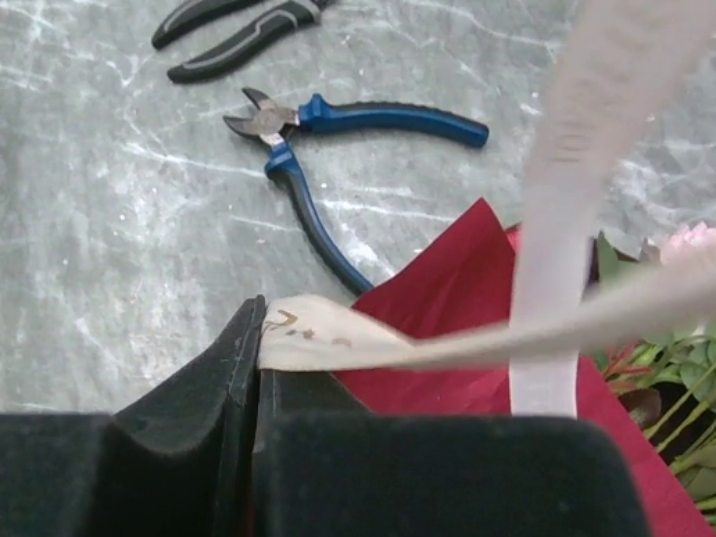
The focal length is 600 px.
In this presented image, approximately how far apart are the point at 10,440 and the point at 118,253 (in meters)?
0.347

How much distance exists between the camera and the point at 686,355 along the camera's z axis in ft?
0.956

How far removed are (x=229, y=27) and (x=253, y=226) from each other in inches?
5.55

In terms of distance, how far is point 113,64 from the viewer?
0.383m

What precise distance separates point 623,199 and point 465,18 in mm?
146

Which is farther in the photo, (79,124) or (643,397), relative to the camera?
(79,124)

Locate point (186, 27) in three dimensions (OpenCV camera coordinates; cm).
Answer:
(-11.4, -16.0, 38.1)

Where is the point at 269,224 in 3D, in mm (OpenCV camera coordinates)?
(-53, -27, 355)

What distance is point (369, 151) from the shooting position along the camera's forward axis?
1.192 feet

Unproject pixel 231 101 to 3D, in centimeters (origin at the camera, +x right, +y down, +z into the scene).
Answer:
(-8.1, -10.6, 37.4)

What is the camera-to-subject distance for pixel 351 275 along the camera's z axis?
33.0 cm

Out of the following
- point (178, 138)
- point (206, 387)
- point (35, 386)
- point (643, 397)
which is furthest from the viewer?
point (178, 138)

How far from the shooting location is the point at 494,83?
37.1cm

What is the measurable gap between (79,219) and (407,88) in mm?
220

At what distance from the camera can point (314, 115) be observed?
34.7cm

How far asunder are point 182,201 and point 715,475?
0.296 meters

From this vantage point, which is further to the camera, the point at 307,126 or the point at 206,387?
the point at 307,126

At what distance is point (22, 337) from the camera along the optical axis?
343mm

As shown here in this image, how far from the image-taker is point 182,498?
0.157 feet

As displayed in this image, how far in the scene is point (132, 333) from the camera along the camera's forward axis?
0.342 m

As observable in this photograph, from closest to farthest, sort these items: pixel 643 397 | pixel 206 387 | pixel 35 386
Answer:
1. pixel 206 387
2. pixel 643 397
3. pixel 35 386

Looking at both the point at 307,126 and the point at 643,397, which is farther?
the point at 307,126
